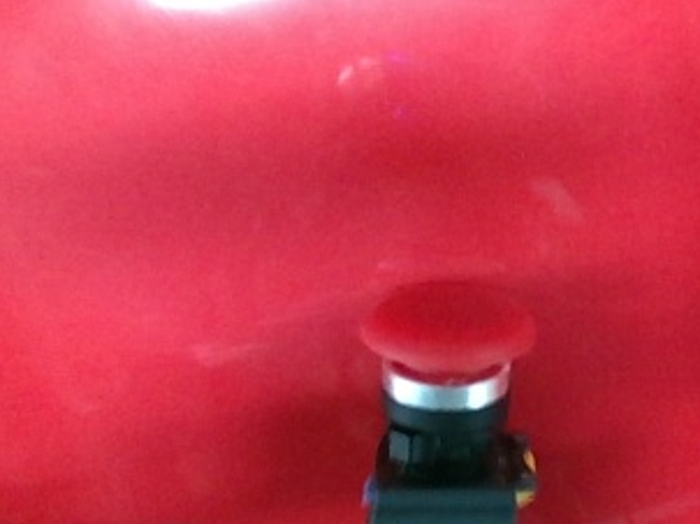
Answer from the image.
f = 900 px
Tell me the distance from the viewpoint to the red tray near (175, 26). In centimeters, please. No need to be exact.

20 centimeters.

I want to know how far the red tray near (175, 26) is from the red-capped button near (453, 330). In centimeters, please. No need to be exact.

9 centimeters.

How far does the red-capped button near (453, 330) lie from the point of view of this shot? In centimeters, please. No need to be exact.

21 centimeters.

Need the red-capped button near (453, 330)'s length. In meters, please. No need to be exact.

0.04 meters.

